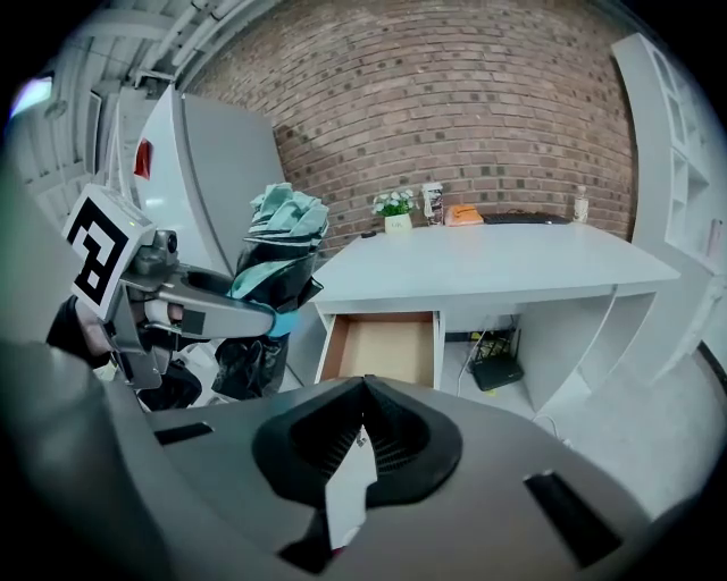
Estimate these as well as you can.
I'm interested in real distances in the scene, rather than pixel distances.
The Euclidean distance from the spot at pixel 331,201 to the spot at pixel 471,388 measures 119.0 centimeters.
The Euclidean distance from the spot at pixel 239,296 to the drawer at 381,346 measures 42.7 centimeters.
The Euclidean distance from the spot at pixel 503,338 to the spot at pixel 311,235 measures 115.7 centimeters.
The Euclidean distance from the spot at pixel 496,390 to the spot at pixel 286,317 measures 99.9 centimeters.
